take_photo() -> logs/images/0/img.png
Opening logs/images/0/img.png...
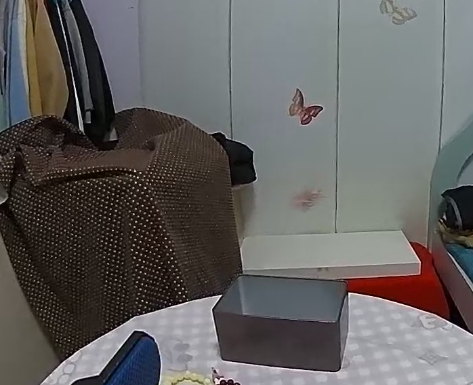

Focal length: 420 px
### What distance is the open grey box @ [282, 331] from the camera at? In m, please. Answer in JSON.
{"answer_m": 0.43}

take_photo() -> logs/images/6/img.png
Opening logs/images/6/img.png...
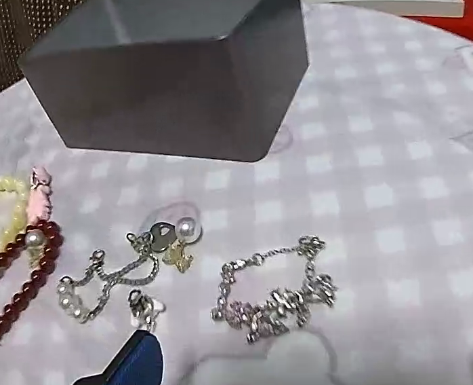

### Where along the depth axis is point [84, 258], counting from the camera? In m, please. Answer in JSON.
{"answer_m": 0.19}

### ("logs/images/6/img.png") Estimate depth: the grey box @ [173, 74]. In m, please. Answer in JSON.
{"answer_m": 0.18}

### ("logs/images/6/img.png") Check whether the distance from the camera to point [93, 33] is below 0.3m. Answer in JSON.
{"answer": true}

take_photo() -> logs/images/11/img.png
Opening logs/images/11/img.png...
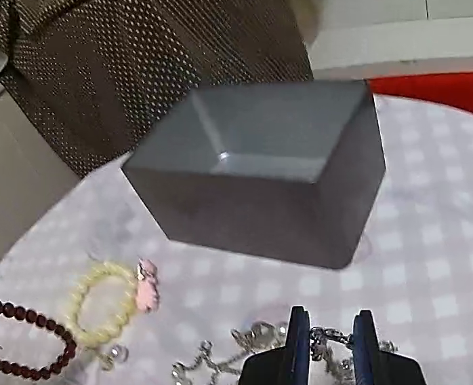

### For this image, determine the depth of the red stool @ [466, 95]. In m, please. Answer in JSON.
{"answer_m": 0.94}

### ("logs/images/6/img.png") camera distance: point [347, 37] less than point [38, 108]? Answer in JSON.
{"answer": true}

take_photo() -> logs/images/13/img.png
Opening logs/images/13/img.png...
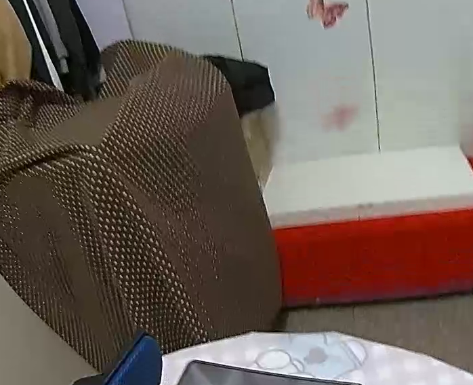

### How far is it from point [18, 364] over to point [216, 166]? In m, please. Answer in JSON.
{"answer_m": 0.68}

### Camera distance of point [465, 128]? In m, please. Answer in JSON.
{"answer_m": 1.20}

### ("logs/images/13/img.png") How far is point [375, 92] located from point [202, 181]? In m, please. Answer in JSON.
{"answer_m": 0.68}

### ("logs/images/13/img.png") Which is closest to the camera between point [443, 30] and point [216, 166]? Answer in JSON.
{"answer": "point [216, 166]"}

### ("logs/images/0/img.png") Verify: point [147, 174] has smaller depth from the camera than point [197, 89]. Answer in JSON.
{"answer": true}

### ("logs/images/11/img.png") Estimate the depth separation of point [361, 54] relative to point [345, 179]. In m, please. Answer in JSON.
{"answer_m": 0.88}

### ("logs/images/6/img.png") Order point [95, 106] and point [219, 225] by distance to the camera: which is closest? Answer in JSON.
{"answer": "point [219, 225]"}

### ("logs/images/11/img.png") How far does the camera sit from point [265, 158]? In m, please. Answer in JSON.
{"answer_m": 0.33}

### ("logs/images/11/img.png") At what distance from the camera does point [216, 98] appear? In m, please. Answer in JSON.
{"answer_m": 0.31}

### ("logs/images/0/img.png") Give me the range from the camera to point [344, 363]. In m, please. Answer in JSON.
{"answer_m": 0.43}

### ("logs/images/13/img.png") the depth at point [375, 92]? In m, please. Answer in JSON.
{"answer_m": 1.22}

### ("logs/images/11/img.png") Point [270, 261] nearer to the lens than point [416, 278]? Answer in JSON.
{"answer": false}

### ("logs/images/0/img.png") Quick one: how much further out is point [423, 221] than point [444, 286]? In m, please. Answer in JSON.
{"answer_m": 0.22}

